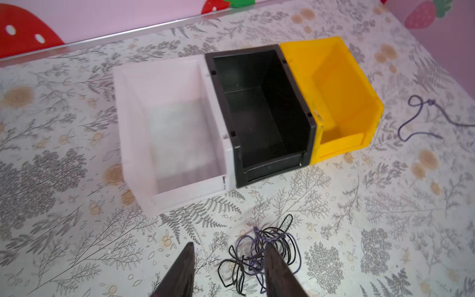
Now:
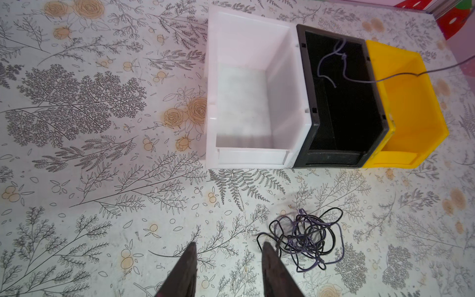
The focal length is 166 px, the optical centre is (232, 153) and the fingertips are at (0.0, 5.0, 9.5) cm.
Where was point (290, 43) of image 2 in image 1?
[201, 74]
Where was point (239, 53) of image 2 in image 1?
[165, 93]
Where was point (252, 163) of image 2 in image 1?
[194, 198]
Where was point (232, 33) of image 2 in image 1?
[148, 81]
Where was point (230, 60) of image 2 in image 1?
[159, 102]
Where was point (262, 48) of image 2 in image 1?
[184, 83]
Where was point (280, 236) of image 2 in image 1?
[242, 259]
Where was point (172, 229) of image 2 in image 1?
[131, 285]
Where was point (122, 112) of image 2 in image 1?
[65, 185]
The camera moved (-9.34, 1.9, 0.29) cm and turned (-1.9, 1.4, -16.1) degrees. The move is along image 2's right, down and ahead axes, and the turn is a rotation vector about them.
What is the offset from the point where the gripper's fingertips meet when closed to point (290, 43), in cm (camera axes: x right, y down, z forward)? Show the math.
Match in image 1: (201, 74)
Lens distortion: small
With the camera's turn undone = (201, 74) rotated by (1.9, -1.4, 16.1) degrees = (221, 61)
Shift in x = 221 - 290 = -69 px
Pixels from centre = 221 - 232 = -11 px
Depth = (focal length * move right - pixels from centre * move ahead) / shift = (166 * (-9.34) - (-11) * 0.29) / (-69) = (-1550.44 - (-3.19)) / (-69) = -1547.25 / (-69) = 22.4 cm
Right of the camera ~ 7.9 cm
Down from the camera ~ -13.8 cm
From the fingertips = (right, down, depth) - fingertips = (7.9, -13.8, 22.4) - (0.0, 5.0, 9.5) = (7.9, -18.8, 12.9) cm
Between the fingers? no
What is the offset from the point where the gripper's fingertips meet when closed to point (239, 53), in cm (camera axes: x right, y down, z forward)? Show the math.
Match in image 1: (165, 93)
Lens distortion: small
With the camera's turn undone = (165, 93) rotated by (1.9, -1.4, 16.1) degrees = (180, 69)
Shift in x = 180 - 239 = -59 px
Pixels from centre = 180 - 232 = -52 px
Depth = (focal length * move right - pixels from centre * move ahead) / shift = (166 * (-9.34) - (-52) * 0.29) / (-59) = (-1550.44 - (-15.08)) / (-59) = -1535.36 / (-59) = 26.0 cm
Right of the camera ~ 1.2 cm
Down from the camera ~ -14.8 cm
From the fingertips = (right, down, depth) - fingertips = (1.2, -14.8, 26.0) - (0.0, 5.0, 9.5) = (1.2, -19.8, 16.5) cm
Between the fingers? no
